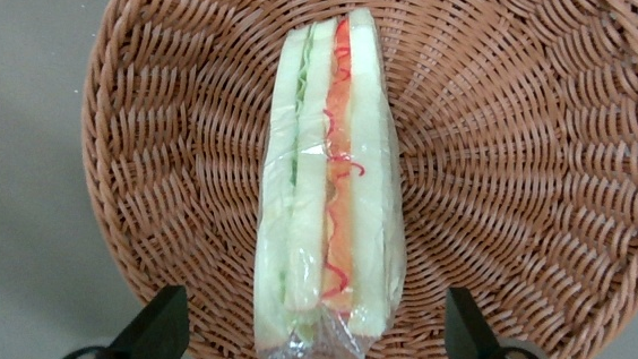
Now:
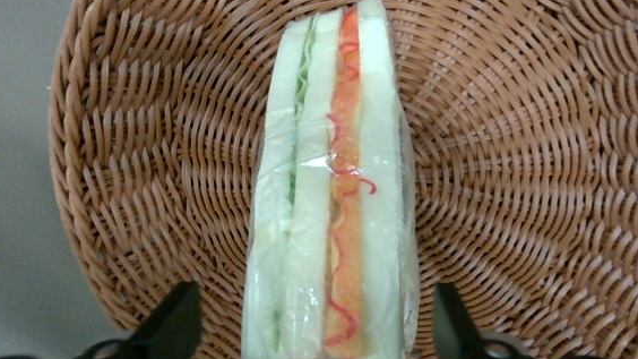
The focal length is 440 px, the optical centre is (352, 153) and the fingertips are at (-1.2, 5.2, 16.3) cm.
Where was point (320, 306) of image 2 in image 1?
[317, 264]
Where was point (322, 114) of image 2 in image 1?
[319, 110]
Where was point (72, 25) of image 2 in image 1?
[103, 36]
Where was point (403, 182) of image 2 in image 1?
[387, 166]
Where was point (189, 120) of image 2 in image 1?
[202, 118]
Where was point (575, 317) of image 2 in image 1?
[547, 289]
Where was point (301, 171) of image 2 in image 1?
[301, 157]
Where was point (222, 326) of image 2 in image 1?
[233, 303]
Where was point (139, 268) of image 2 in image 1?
[160, 250]
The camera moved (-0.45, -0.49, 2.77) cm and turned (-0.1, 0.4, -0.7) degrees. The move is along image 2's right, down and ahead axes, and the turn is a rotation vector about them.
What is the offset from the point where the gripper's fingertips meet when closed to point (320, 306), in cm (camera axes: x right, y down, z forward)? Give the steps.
In image 1: (317, 264)
Lens distortion: small
With the camera's turn undone = (317, 264) rotated by (0.1, -0.4, 0.7) degrees = (313, 263)
Disparity in y = 263 - 306 = -43 px
Pixels from centre = 263 - 153 = 110 px
Depth = (focal length × move down - pixels from centre × move ahead) / disparity = (440 × (-0.49) - 110 × 2.77) / (-43) = (-215.6 - 304.7) / (-43) = -520.3 / (-43) = 12.1 cm
Right of the camera = (x - centre x) × depth / focal length = (320 - 352) × 12.1 / 440 = -0.9 cm
Down from the camera = (y - centre y) × depth / focal length = (306 - 153) × 12.1 / 440 = 4.2 cm
From the fingertips = (right, down, depth) - fingertips = (-0.9, 4.2, 12.1) - (-1.2, 5.2, 16.3) = (0.3, -1.0, -4.2) cm
Would closing now pinch that exact spot? maybe
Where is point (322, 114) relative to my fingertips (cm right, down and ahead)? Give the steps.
In image 1: (319, 110)
Lens distortion: small
With the camera's turn undone = (319, 110) rotated by (0.1, -0.4, 0.7) degrees = (316, 109)
Disparity in x = 316 - 322 = -6 px, too small to triangulate
Estimated depth ≈ 15.8 cm
Right of the camera = (x - centre x) × depth / focal length = (322 - 352) × 15.8 / 440 = -1.1 cm
Down from the camera = (y - centre y) × depth / focal length = (114 - 153) × 15.8 / 440 = -1.4 cm
From the fingertips = (right, down, depth) - fingertips = (-1.1, -1.4, 15.8) - (-1.2, 5.2, 16.3) = (0.1, -6.6, -0.5) cm
Would closing now pinch that exact spot? no
